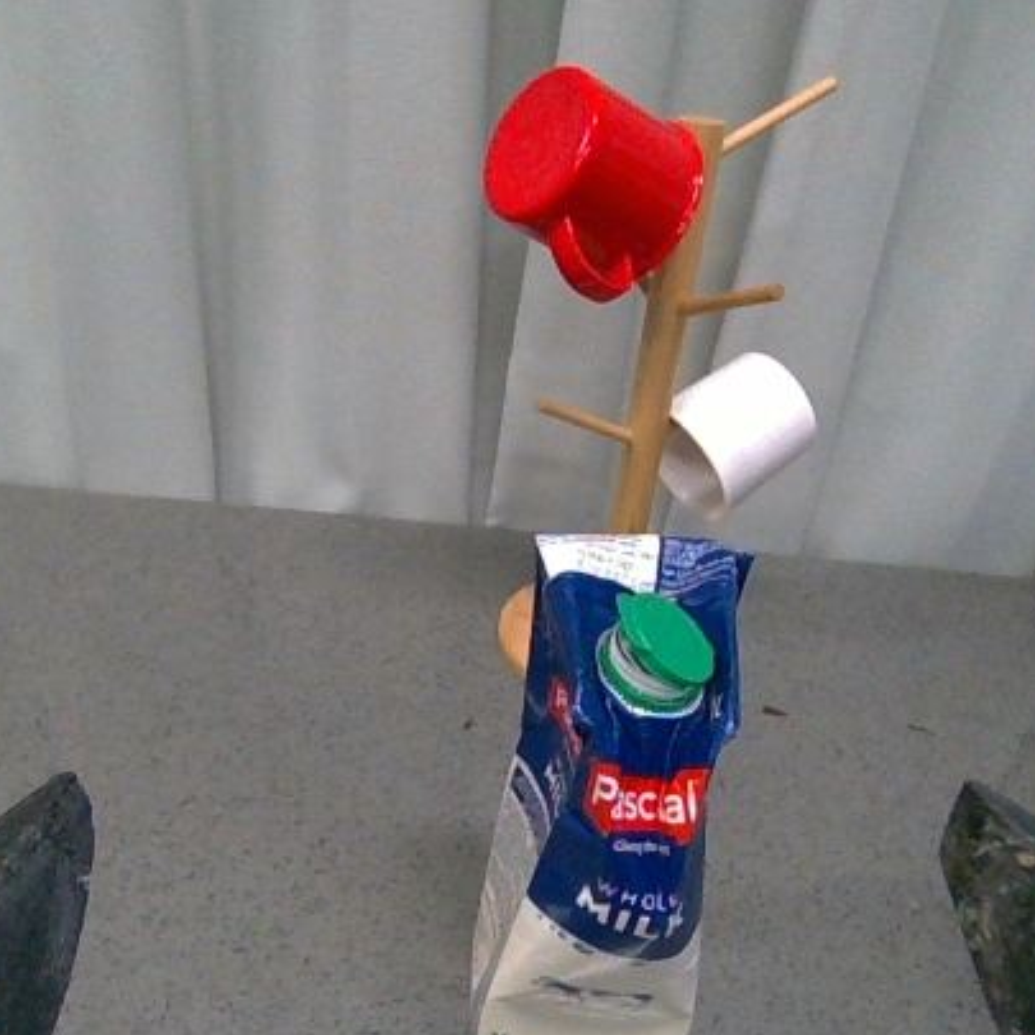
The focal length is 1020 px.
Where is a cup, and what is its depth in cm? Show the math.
Pixel: (589, 175)
Edges: (516, 97), (674, 249)
Size in pixels = sqrt((674 - 516)**2 + (249 - 97)**2) = 219 px
Real size ~ 9.4 cm
Depth = focal length * real size / size in pixels = 1020 * 9.4 / 219 = 43.8 cm
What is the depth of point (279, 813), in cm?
48.4
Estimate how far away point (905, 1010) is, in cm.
41.1
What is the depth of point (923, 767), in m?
0.54
